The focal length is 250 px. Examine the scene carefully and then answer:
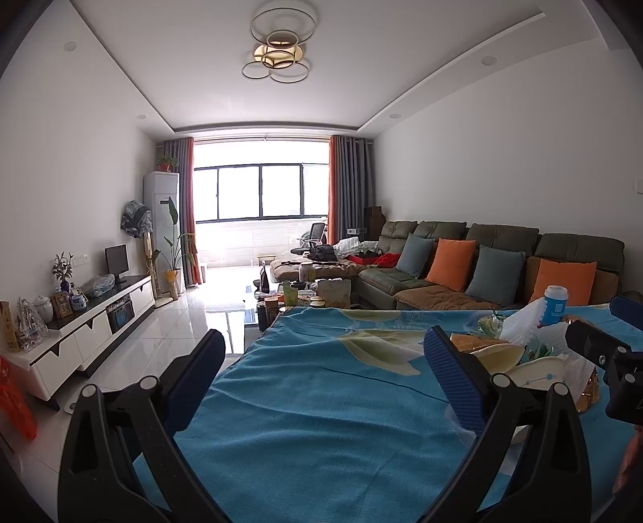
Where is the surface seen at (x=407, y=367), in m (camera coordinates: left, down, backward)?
(-0.116, 0.152, -0.309)

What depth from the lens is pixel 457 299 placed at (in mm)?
1543

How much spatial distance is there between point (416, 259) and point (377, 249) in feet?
3.117

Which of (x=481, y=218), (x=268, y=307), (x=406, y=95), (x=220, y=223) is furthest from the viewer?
(x=220, y=223)

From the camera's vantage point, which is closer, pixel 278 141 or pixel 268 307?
pixel 268 307

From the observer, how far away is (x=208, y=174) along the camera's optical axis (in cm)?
423.4

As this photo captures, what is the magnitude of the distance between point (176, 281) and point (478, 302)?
3479 millimetres

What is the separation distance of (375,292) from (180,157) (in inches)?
139.13

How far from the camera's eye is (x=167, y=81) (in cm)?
163.5

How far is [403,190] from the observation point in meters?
3.277

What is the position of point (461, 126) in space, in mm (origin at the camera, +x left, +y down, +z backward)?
(-1426, -1386, -2030)

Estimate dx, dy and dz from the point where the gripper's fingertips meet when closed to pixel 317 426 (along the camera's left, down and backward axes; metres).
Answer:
(0.007, 0.131, -0.073)

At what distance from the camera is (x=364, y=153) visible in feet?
13.184

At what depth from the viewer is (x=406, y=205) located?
3.241 meters

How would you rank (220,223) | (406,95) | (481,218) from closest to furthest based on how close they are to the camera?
(481,218) < (406,95) < (220,223)

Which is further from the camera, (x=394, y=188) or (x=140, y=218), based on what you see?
(x=394, y=188)

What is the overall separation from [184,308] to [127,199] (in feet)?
5.320

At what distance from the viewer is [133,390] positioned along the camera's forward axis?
53mm

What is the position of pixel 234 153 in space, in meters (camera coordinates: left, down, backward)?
(1.686, -1.951, -4.069)

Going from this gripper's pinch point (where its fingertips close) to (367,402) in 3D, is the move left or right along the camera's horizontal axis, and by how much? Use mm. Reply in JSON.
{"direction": "right", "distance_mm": 47}

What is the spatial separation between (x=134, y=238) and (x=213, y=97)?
6.814 feet

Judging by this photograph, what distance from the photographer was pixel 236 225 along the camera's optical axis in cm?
463.9

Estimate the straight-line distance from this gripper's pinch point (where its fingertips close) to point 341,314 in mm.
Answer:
390

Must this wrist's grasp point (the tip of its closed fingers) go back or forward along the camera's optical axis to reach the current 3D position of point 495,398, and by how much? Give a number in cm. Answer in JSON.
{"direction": "back", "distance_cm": 7.5}

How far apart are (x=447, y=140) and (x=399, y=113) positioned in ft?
3.117

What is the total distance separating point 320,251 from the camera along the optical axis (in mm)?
3271

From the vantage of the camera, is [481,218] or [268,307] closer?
[268,307]
